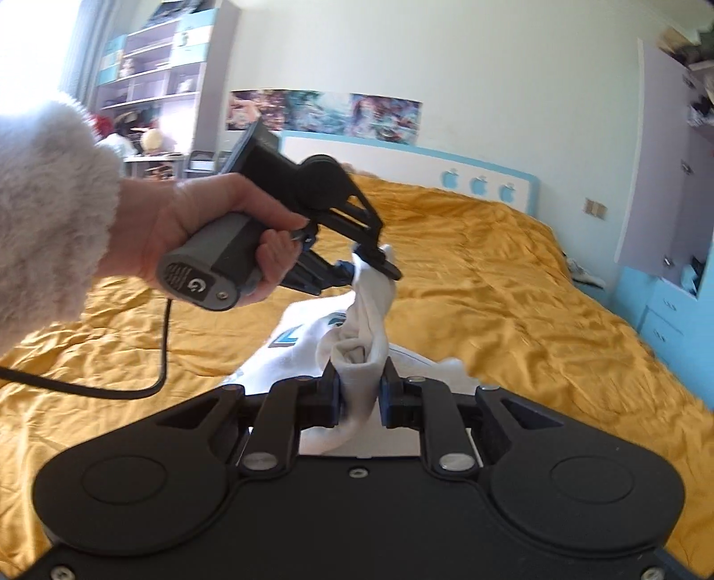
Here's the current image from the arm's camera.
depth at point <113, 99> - 183.9 cm
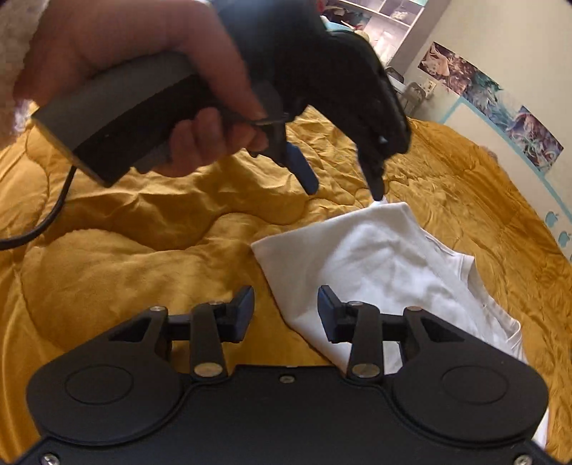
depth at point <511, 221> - 104.1 cm
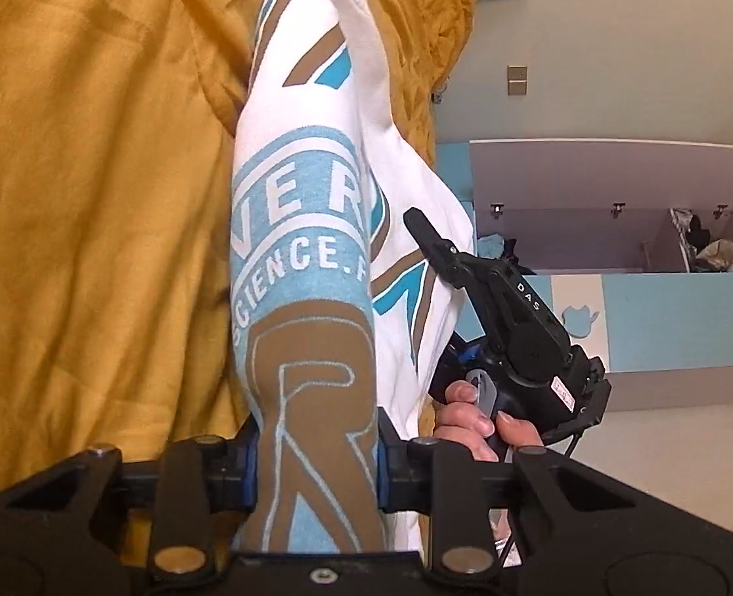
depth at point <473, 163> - 187.3 cm
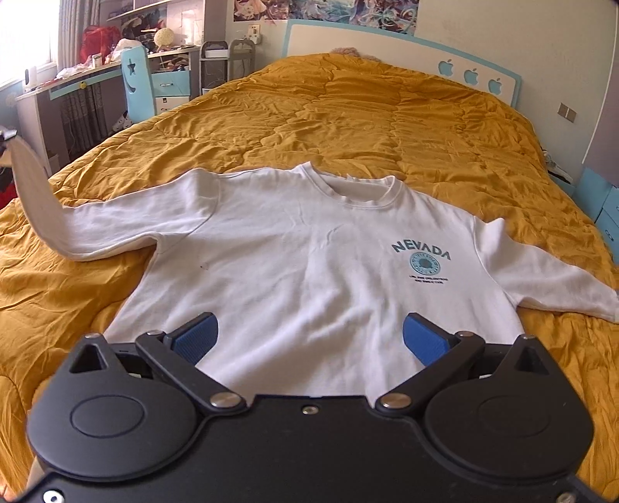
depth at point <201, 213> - 41.3 cm
